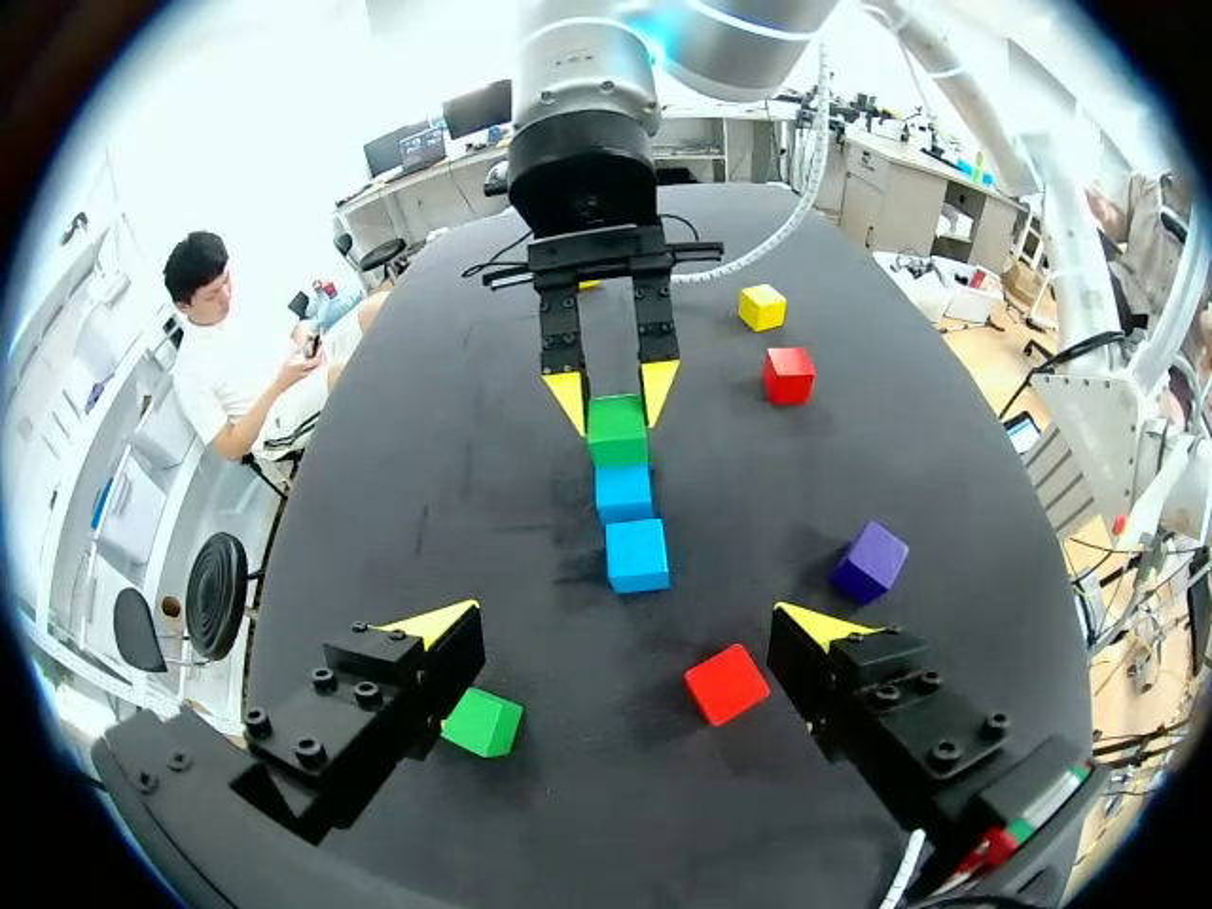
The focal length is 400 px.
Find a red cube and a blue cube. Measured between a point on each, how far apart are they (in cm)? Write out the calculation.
Red cube: pixel (726, 682), depth ~ 15.6 cm
Blue cube: pixel (637, 563), depth ~ 19.5 cm
Difference across the image ~ 6.3 cm
Depth difference = 19.5 - 15.6 = 3.9 cm
Straight-line distance = sqrt(difference across the image**2 + depth difference**2) = sqrt(6.3**2 + 3.9**2) = 7.4 cm
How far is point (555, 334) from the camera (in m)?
0.208
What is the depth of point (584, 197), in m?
0.159
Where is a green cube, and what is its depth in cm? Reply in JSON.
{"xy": [481, 724], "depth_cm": 15.4}
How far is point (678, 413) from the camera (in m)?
0.286
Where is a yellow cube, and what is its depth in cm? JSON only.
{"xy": [764, 307], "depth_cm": 30.8}
